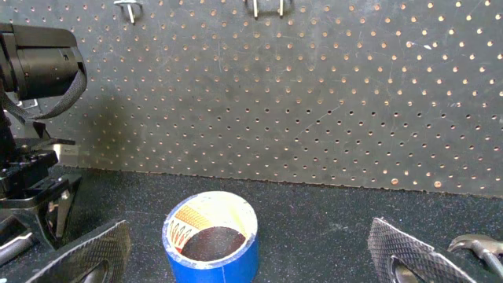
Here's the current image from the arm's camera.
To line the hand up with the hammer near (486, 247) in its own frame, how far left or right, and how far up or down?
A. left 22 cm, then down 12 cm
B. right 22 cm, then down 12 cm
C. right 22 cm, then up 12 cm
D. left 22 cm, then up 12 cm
B
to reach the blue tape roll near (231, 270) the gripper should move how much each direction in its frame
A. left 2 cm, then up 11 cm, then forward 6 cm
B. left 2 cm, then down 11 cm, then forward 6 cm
B
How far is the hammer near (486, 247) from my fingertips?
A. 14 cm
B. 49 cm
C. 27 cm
C
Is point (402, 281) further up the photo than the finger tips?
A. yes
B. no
B
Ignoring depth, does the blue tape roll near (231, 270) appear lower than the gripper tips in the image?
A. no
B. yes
B
